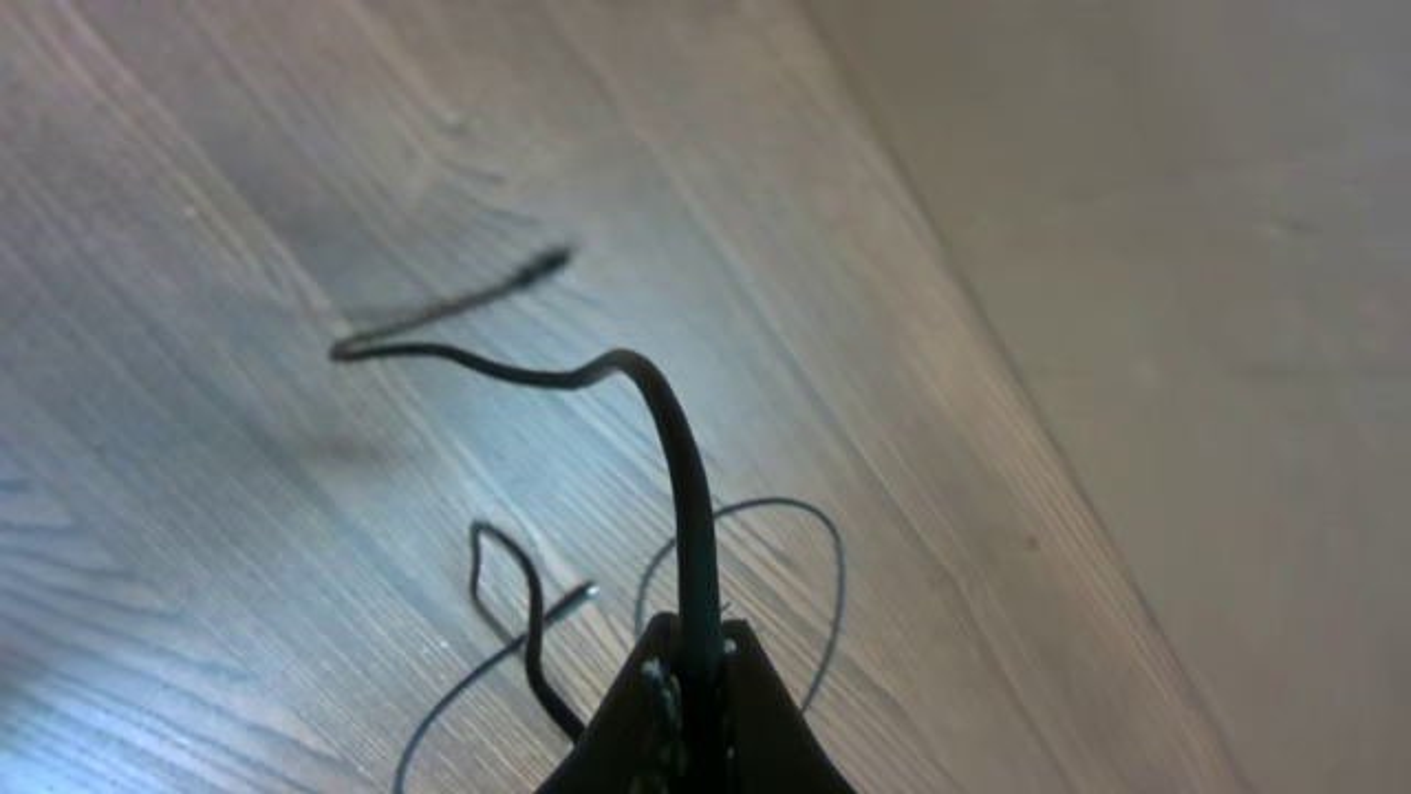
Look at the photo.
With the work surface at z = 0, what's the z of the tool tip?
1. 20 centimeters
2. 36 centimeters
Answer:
2
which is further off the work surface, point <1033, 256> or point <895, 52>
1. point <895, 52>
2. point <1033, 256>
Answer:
2
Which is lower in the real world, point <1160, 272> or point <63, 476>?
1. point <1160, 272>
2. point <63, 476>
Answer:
2
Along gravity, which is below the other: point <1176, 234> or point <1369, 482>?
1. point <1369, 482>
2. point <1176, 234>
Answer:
2
